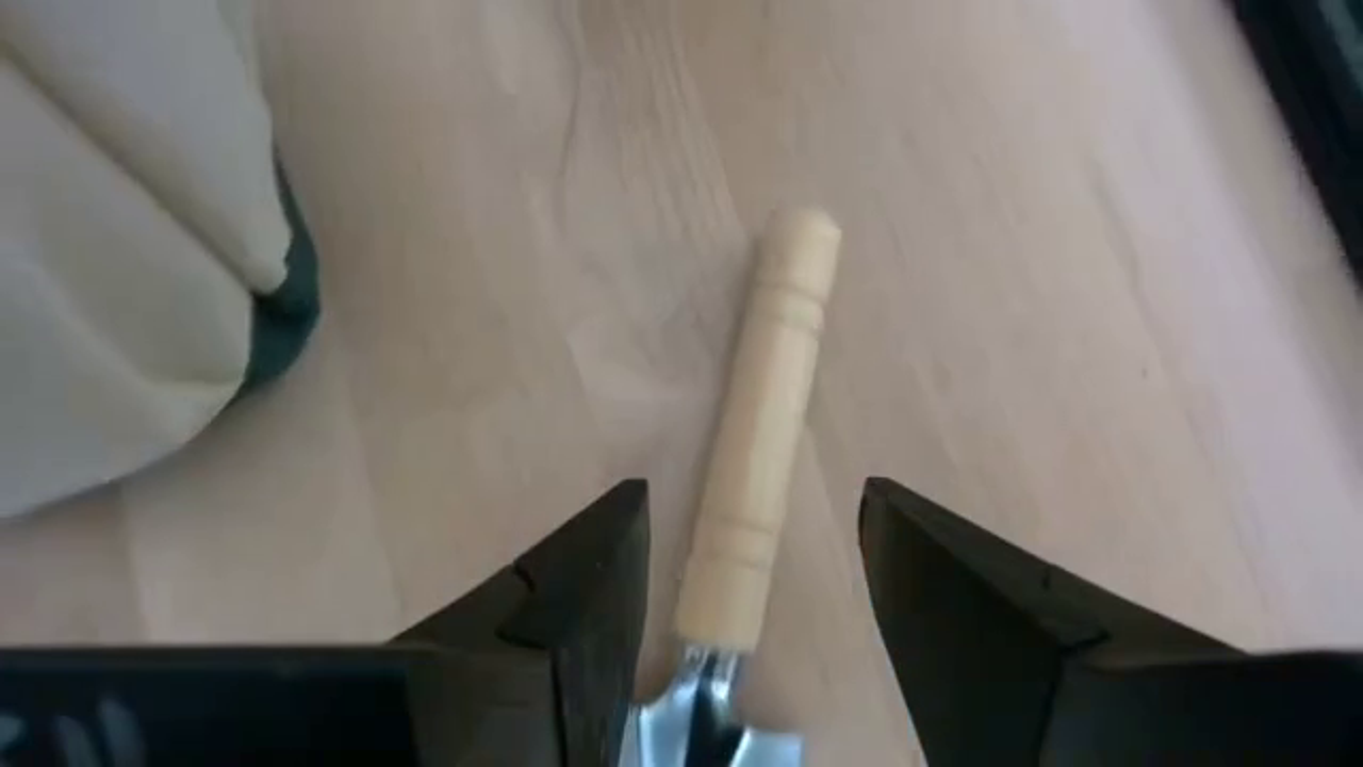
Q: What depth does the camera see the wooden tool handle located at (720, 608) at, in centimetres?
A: 14.6 cm
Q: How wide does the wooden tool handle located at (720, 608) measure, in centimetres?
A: 1.8 cm
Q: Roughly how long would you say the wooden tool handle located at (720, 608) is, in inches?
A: 4.1 in
